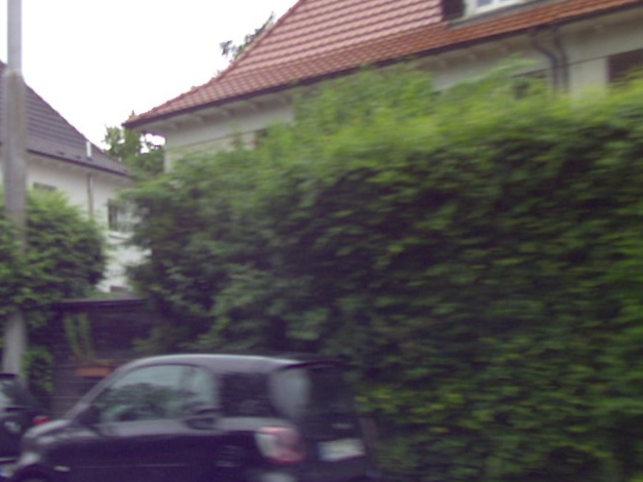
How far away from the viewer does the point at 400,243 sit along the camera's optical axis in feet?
32.1

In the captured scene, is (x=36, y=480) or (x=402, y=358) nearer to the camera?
(x=36, y=480)

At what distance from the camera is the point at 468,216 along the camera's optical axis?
370 inches

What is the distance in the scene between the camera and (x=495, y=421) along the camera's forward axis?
9.37m

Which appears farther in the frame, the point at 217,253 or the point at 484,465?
the point at 217,253

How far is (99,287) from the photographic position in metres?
13.6

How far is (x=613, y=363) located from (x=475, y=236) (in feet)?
5.20

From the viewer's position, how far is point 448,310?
964 centimetres

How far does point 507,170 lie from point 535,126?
46 centimetres

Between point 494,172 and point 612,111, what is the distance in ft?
3.27

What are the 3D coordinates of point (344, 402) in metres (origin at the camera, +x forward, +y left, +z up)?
(7.27, -0.16, -1.14)

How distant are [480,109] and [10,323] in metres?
6.20

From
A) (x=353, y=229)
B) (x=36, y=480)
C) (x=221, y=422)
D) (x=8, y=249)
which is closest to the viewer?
(x=221, y=422)

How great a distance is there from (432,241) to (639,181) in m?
1.76

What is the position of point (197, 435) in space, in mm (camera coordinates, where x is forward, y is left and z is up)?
(6459, 817, -1259)

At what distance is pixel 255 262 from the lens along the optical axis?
10.9 meters

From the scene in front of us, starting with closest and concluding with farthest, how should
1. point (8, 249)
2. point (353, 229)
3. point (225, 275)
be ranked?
point (353, 229), point (225, 275), point (8, 249)

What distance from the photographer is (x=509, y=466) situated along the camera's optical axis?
9.26 meters

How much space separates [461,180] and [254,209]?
86.7 inches

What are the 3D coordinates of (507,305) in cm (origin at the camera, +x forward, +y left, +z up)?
(938, -160, -59)

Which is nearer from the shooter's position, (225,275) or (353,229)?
(353,229)

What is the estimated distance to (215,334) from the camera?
10950 mm

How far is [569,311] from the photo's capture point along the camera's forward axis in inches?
366
